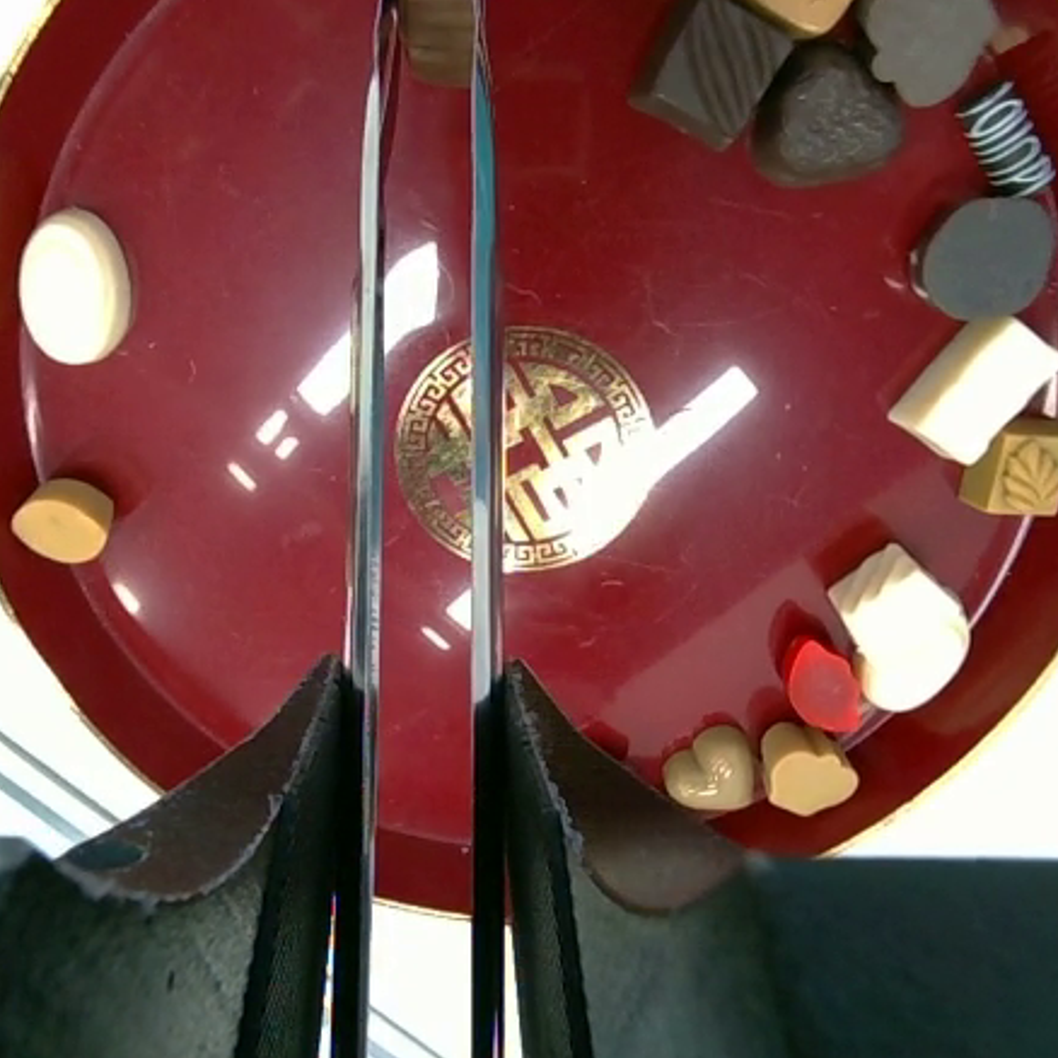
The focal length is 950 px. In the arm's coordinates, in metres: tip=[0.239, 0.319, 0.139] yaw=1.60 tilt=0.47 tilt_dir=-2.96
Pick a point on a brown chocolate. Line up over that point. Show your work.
Brown chocolate: at (718, 56)
Going straight down, the gripper lands at: (464, 449)
Gap right in the picture ≈ 0.054 m
Gap up in the picture ≈ 0.094 m
Picture right, in the arm's axes = (cos(yaw), sin(yaw)) = (cos(1.60), sin(1.60)) = (-0.029, 1.000)
Picture up, in the arm's axes = (-sin(yaw), cos(yaw)) = (-1.000, -0.029)
Move = gap right * picture right + gap up * picture up = 0.054 * (-0.029, 1.000) + 0.094 * (-1.000, -0.029) = (-0.096, 0.051) m
New position = tip + move = (0.239, 0.319) + (-0.096, 0.051) = (0.143, 0.370) m
Distance to move = sqrt((-0.096)^2 + 0.051^2) = 0.109 m
Lined up already (within 0.02 m)? 0.109 >= 0.02, so no
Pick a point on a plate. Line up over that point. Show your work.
Plate: at (713, 315)
Going straight down, the gripper lands at: (464, 449)
Gap right in the picture ≈ 0.062 m
Gap up in the picture ≈ 0.037 m
Picture right, in the arm's axes = (cos(yaw), sin(yaw)) = (cos(1.60), sin(1.60)) = (-0.029, 1.000)
Picture up, in the arm's axes = (-sin(yaw), cos(yaw)) = (-1.000, -0.029)
Move = gap right * picture right + gap up * picture up = 0.062 * (-0.029, 1.000) + 0.037 * (-1.000, -0.029) = (-0.039, 0.061) m
New position = tip + move = (0.239, 0.319) + (-0.039, 0.061) = (0.200, 0.380) m
Distance to move = sqrt((-0.039)^2 + 0.061^2) = 0.072 m
Lined up already (within 0.02 m)? 0.072 >= 0.02, so no
